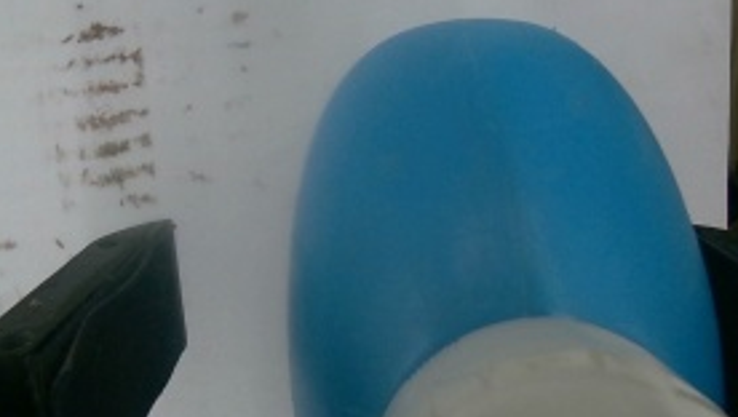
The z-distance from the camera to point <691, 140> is 22.2 cm.
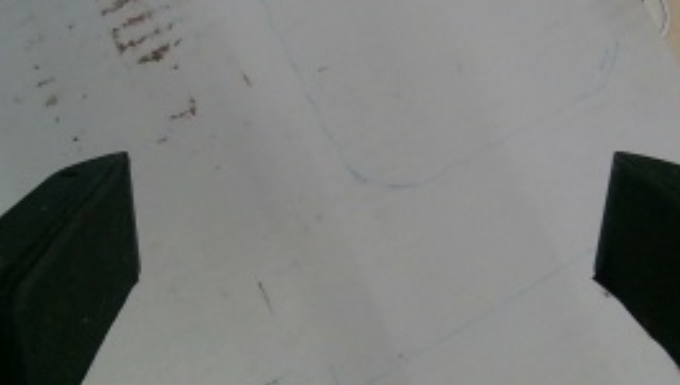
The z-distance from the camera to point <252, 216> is 27.2 cm.
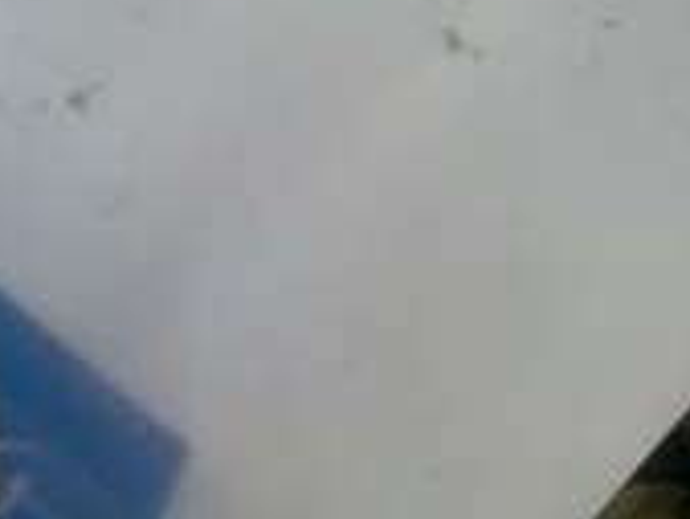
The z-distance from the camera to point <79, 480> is 23.0 cm.
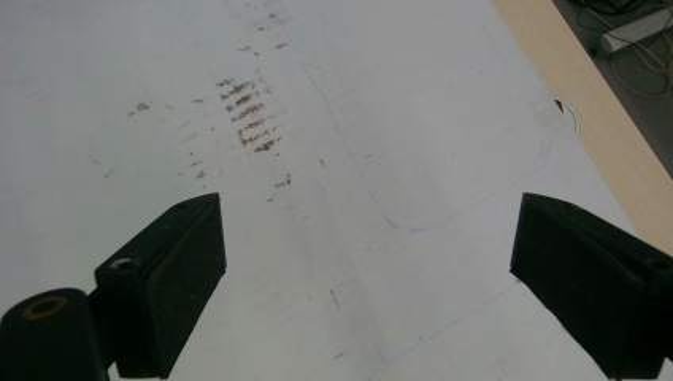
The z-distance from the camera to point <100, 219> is 25.3 cm.
